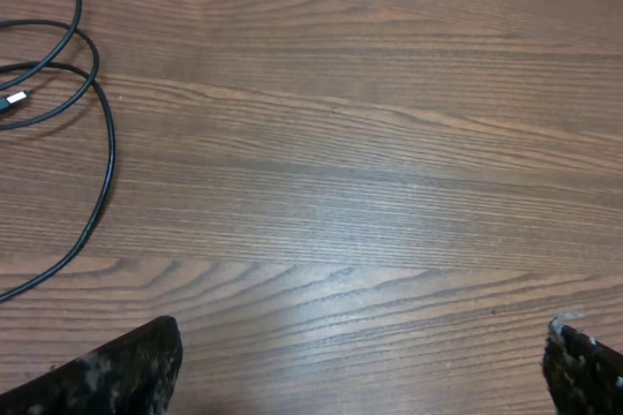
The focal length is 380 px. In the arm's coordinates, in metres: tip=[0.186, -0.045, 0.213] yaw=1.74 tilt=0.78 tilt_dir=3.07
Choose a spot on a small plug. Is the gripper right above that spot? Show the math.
Small plug: pixel (16, 99)
Going straight down, the gripper lands at: (302, 327)
Offset right in the image: about -0.232 m
Offset up in the image: about 0.168 m
Image right, in the arm's axes = (cos(yaw), sin(yaw)) = (cos(1.74), sin(1.74)) = (-0.168, 0.986)
Image up, in the arm's axes = (-sin(yaw), cos(yaw)) = (-0.986, -0.168)
Move = offset right * image right + offset up * image up = -0.232 * (-0.168, 0.986) + 0.168 * (-0.986, -0.168) = (-0.127, -0.257) m
Target = tip + move = (0.186, -0.045) + (-0.127, -0.257) = (0.059, -0.302) m
Length of the move = sqrt((-0.127)^2 + (-0.257)^2) = 0.287 m
Lined up (within 0.02 m)? 0.287 >= 0.02, so no
